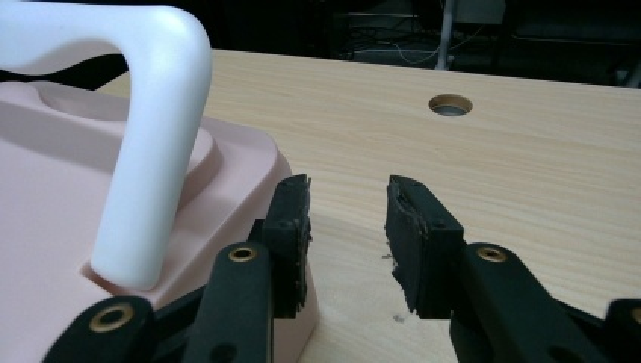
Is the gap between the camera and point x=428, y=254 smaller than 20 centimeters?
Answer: yes
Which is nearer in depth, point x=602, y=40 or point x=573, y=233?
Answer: point x=573, y=233
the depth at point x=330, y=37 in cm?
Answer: 177.4 centimeters
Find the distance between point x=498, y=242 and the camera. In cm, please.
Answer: 25.3 centimeters
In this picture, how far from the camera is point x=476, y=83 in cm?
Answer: 41.4 centimeters
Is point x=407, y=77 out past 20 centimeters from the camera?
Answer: yes
